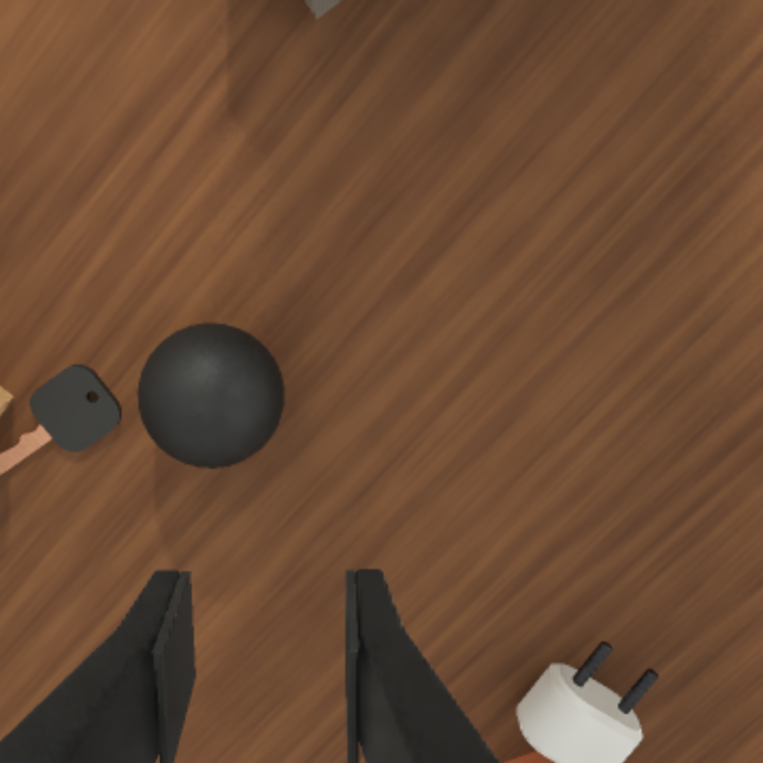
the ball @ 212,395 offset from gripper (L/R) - 1 inch left.
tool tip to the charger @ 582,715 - 7 inches.
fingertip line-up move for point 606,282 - 4 inches right; 1 inch up.
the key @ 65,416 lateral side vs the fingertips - Left.
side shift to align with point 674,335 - 5 inches right.
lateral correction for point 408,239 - Right.
